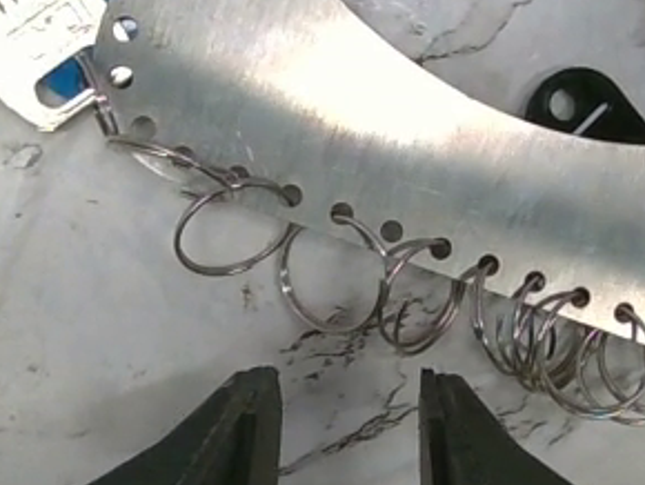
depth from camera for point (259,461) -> The z-distance from the camera to point (259,461) is 129 millimetres.
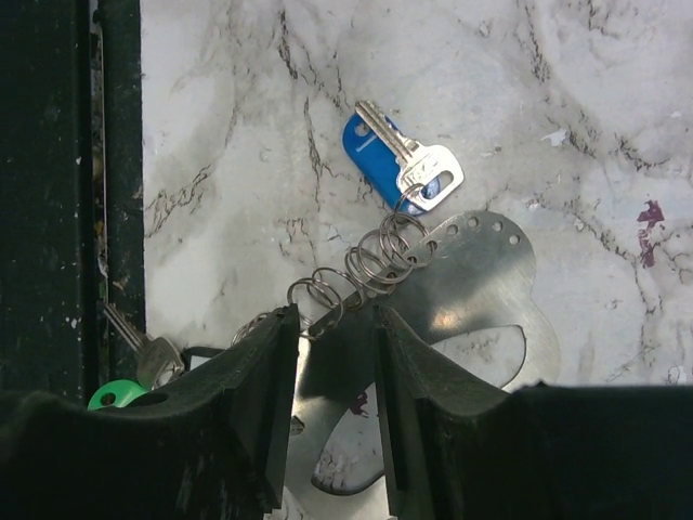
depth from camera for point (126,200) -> The z-distance from the camera to point (126,200) is 195 millimetres.
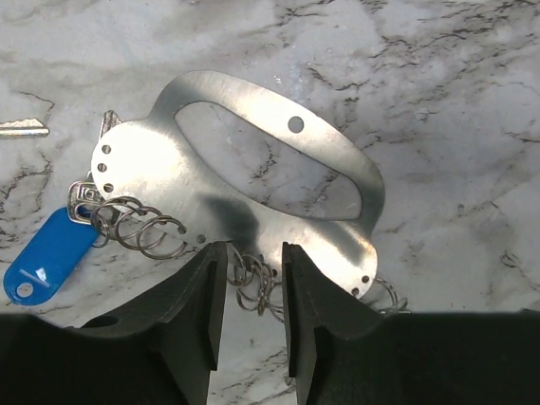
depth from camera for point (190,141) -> The z-distance from the camera to point (190,141) is 176 millimetres.
